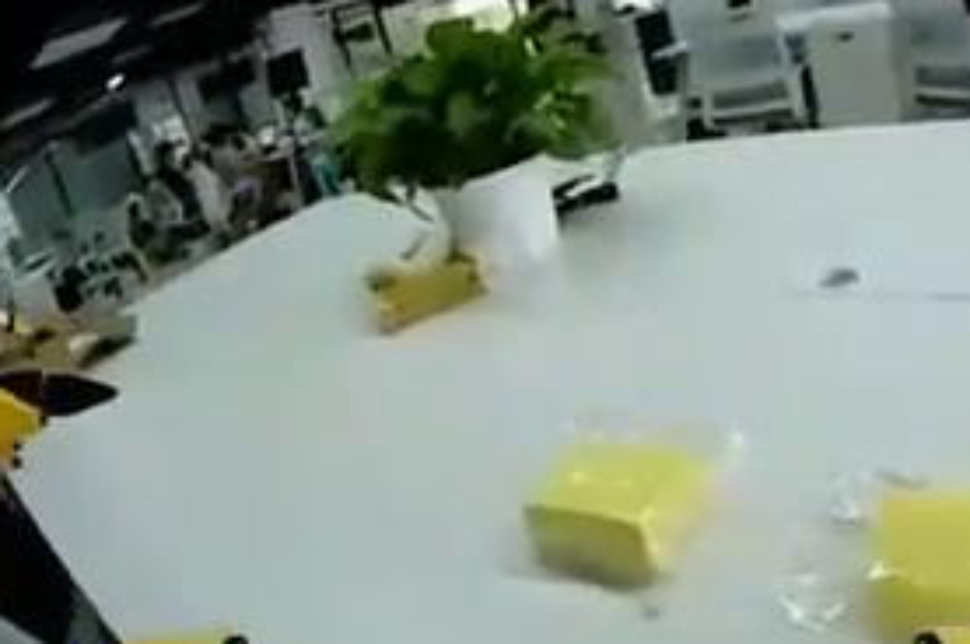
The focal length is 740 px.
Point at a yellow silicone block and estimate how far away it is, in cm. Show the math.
Position in the image: (618, 509)
Endpoints: (541, 491), (691, 528)
Apparent span = sqrt((691 - 541)^2 + (528 - 491)^2) = 154 px
True span ≈ 8.8 cm
Distance = focal length * true span / apparent span = 740 * 8.8 / 154 = 42.3 cm
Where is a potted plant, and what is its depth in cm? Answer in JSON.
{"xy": [453, 124], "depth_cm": 78.2}
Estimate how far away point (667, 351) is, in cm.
62.7
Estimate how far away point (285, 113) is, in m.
5.589
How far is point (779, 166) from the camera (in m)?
1.064
